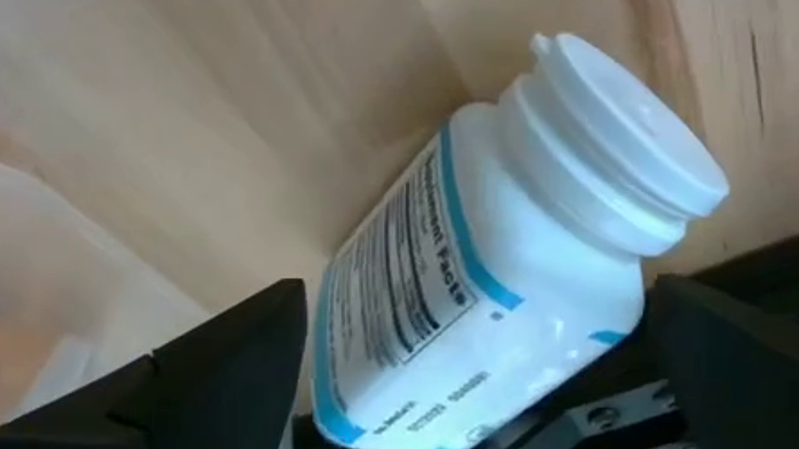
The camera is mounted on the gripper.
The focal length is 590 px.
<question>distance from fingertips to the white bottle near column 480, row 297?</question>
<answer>Roughly 1.4 cm.</answer>
